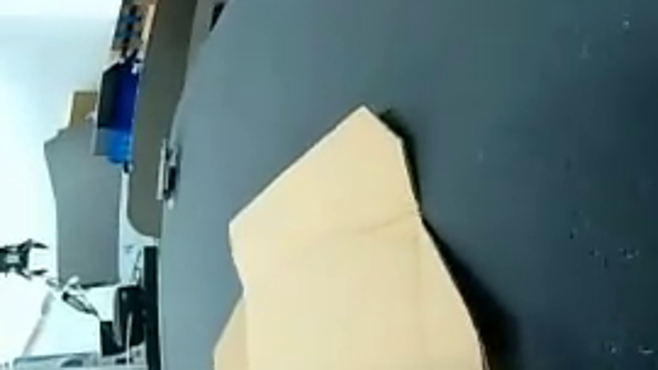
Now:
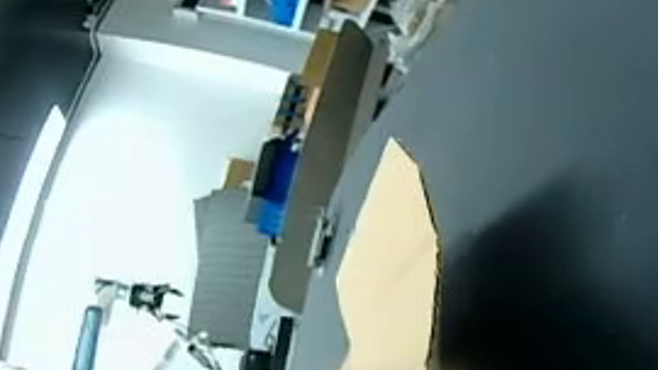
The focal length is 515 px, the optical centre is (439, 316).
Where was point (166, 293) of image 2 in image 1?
[31, 249]
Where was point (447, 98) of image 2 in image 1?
[272, 22]
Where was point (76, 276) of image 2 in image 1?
out of view
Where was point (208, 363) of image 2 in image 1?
[83, 308]
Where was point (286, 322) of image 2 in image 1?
[150, 251]
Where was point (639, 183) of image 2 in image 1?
[466, 135]
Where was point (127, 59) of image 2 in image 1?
out of view
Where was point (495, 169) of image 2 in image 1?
[323, 105]
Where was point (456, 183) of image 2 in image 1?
[287, 118]
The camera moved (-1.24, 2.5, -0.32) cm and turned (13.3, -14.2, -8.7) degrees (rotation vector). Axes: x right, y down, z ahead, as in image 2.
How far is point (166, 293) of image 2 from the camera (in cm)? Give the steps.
Same point in image 1: (31, 249)
Lens distortion: too large to triangulate
Depth ≈ 173.0 cm
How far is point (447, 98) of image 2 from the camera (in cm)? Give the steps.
Same point in image 1: (272, 22)
Lens distortion: too large to triangulate
Depth ≈ 34.2 cm
